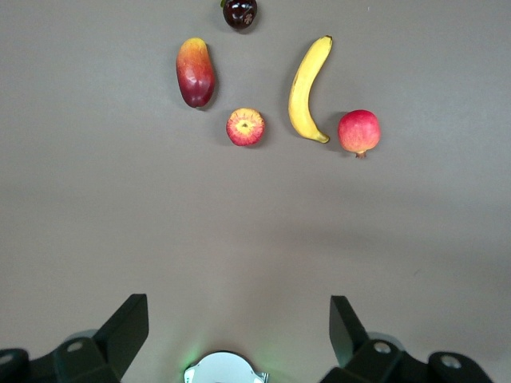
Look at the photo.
The gap from the gripper tips to the apple seen at <245, 123> is around 44 cm.
